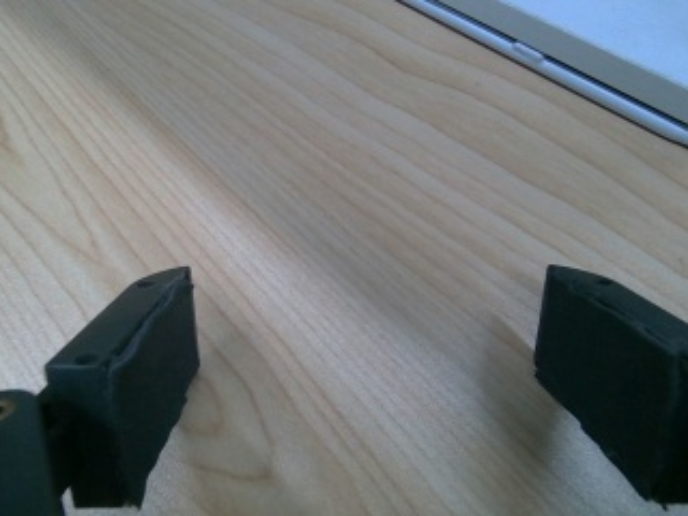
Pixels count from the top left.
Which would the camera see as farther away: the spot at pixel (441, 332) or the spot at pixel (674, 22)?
The spot at pixel (674, 22)

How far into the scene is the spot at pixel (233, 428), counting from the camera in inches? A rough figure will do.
Approximately 4 inches

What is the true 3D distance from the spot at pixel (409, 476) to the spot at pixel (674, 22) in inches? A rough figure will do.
Approximately 6 inches

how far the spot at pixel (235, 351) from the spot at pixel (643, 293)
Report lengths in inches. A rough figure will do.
Approximately 4 inches

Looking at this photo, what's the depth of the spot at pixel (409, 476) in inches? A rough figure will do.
Approximately 4 inches

